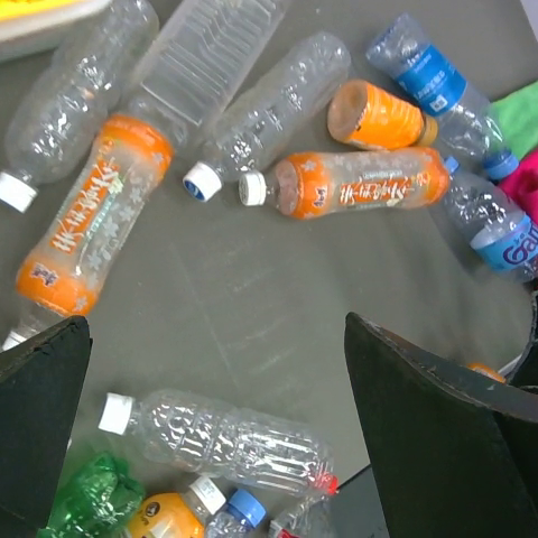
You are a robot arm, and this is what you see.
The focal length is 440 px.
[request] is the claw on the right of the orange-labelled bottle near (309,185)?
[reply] No
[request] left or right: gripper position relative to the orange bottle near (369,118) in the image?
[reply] Left
